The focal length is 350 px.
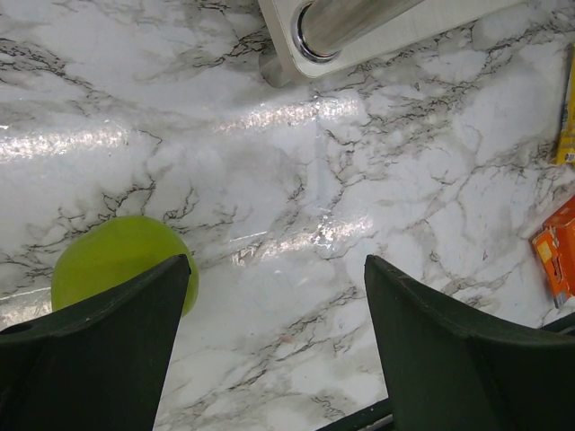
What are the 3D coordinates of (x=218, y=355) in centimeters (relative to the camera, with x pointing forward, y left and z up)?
(25.3, 5.1, -9.8)

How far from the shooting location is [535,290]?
0.39m

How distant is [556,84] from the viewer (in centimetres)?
35.9

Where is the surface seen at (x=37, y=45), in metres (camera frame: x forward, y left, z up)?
(0.187, 0.136, 0.094)

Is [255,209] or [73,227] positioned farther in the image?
[255,209]

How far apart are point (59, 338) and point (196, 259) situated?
170 millimetres

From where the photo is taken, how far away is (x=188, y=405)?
249 millimetres

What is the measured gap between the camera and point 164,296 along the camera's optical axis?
0.409ft

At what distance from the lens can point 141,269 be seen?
0.16m

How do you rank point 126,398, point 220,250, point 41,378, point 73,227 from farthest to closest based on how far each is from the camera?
point 220,250, point 73,227, point 126,398, point 41,378

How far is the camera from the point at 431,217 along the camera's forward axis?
31.5 centimetres

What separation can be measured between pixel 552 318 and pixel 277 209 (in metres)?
0.38

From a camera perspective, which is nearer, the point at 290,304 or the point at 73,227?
the point at 73,227

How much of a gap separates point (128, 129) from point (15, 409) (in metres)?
0.18

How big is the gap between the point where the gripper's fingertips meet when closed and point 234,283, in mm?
109

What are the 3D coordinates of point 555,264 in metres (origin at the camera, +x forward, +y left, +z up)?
(0.378, -0.289, -0.048)

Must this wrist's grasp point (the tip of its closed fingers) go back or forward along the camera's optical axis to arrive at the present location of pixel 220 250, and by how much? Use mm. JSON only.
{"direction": "forward", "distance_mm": 94}

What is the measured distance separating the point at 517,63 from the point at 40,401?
0.42 m

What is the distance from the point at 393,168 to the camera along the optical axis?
0.29 metres

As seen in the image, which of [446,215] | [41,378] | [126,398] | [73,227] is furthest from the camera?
[446,215]

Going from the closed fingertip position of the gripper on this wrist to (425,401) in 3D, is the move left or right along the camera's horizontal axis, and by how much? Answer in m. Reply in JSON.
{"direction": "right", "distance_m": 0.040}

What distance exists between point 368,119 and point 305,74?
0.357 feet

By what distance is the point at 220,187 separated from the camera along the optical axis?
23.7cm

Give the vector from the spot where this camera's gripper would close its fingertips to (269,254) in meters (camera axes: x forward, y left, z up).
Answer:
(0.109, 0.009, -0.007)

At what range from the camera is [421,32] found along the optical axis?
0.21 meters

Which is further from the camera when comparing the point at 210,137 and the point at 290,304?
the point at 290,304

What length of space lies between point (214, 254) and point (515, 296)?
33.3 cm
